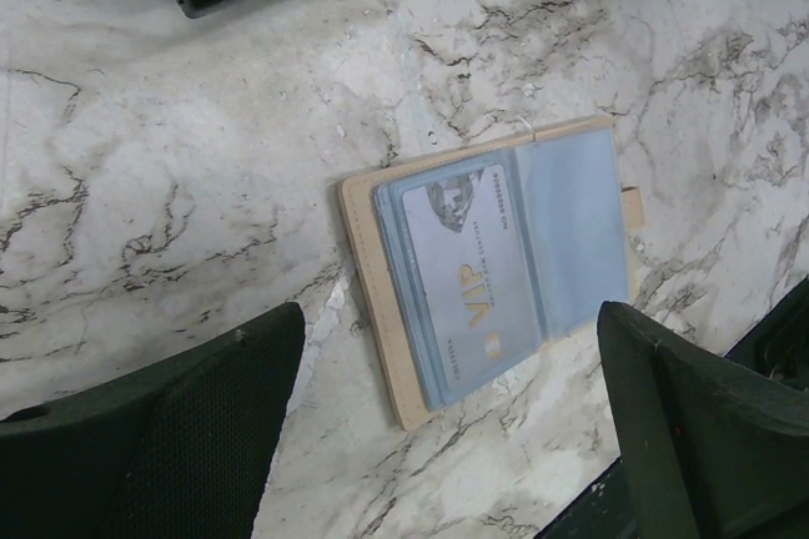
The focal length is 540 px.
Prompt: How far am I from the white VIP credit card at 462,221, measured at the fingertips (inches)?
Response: 3.1 inches.

